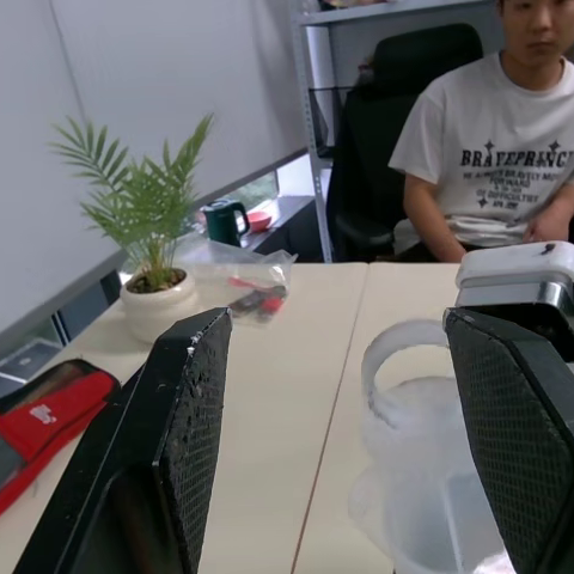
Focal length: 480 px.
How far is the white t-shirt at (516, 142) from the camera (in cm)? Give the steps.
True size ≈ 37.4 cm
Opposite edges: (451, 72), (558, 188)
Size in pixels = √((558 − 451)² + (188 − 72)²) = 158 px
Depth = focal length × true size ÷ size in pixels = 480 × 37.4 ÷ 158 = 113.6 cm
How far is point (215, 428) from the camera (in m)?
0.09
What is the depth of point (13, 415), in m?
0.47
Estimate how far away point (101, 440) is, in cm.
6.3
